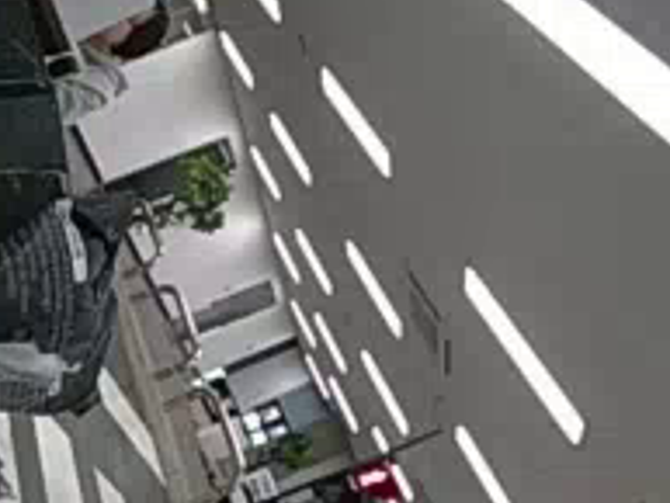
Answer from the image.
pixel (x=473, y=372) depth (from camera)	585.4 cm
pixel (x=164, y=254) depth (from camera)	854.4 cm
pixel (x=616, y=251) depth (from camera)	340.2 cm
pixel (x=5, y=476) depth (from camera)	297.1 cm
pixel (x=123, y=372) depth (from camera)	668.1 cm
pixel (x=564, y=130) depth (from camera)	341.5 cm
